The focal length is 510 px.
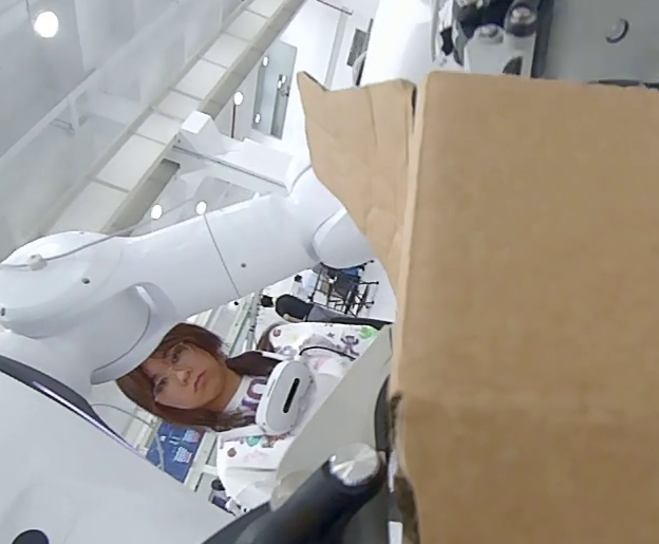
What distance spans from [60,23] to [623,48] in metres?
6.036

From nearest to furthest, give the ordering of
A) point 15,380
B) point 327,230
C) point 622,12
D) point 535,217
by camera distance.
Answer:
point 535,217 → point 622,12 → point 15,380 → point 327,230

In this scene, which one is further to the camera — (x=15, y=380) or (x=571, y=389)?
(x=15, y=380)

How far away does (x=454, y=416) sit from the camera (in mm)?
55

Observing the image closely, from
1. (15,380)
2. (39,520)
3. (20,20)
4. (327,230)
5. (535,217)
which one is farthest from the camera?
(20,20)

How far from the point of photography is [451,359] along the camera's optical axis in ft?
0.196

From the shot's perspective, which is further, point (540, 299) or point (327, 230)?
point (327, 230)

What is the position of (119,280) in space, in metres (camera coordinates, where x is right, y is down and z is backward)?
(-0.186, 0.008, -0.491)

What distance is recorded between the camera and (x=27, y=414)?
1.283 feet

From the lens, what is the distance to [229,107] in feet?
22.205

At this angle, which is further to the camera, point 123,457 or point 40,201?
point 40,201

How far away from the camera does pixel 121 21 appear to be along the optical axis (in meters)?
5.636

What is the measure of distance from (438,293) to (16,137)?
19.532ft

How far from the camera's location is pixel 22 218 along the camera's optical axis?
535.0cm

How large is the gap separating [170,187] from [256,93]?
1.615m

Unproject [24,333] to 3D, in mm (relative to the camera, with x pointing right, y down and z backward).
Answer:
(-257, 52, -472)

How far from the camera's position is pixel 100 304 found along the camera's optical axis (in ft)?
1.617

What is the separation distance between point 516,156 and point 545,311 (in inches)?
1.42

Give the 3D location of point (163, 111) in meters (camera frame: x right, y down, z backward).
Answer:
(-1.855, -1.811, -6.262)

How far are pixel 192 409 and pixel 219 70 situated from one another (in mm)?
6147

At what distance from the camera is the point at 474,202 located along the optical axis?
3.16 inches

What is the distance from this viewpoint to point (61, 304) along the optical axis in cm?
47.3
